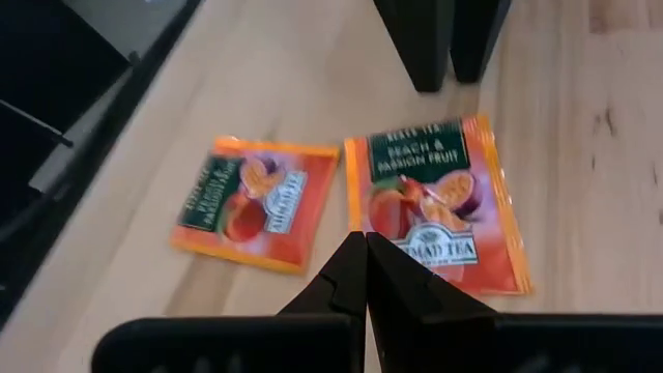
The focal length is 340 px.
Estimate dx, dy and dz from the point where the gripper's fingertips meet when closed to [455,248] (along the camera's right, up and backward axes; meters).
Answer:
(0.035, -0.005, -0.020)

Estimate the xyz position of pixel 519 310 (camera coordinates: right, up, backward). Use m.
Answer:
(0.063, -0.042, -0.116)

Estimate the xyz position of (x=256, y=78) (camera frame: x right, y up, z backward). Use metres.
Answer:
(-0.052, 0.070, -0.215)

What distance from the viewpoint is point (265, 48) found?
0.226 metres

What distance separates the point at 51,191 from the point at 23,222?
2.4 cm

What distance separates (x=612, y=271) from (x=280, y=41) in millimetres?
214

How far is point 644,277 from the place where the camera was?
0.359 ft

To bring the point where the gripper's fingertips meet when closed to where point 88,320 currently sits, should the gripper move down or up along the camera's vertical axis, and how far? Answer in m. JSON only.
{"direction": "down", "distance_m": 0.049}

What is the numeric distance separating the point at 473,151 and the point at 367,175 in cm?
4.7

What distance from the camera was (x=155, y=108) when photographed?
233mm

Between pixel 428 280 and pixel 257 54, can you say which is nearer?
pixel 428 280

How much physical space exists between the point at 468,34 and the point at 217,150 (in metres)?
0.144

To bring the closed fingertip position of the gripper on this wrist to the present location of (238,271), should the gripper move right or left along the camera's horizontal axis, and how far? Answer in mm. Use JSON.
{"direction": "left", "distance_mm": 56}

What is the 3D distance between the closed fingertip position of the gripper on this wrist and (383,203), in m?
0.040

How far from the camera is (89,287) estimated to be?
17.8cm

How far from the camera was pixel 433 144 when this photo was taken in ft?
0.501

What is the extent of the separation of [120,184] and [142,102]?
0.069 meters

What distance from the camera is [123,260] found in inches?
7.07

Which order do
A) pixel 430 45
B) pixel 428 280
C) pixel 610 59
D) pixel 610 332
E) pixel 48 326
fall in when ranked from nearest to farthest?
pixel 610 332 < pixel 428 280 < pixel 430 45 < pixel 610 59 < pixel 48 326

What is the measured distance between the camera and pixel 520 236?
0.412ft

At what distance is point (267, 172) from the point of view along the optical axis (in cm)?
17.3

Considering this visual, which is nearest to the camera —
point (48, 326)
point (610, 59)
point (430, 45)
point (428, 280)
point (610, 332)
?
point (610, 332)

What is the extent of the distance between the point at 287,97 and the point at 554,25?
14.4 cm

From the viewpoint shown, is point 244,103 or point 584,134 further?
point 244,103

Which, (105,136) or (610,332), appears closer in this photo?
(610,332)

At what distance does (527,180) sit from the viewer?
135mm

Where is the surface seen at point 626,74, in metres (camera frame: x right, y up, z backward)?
(0.124, 0.049, -0.142)
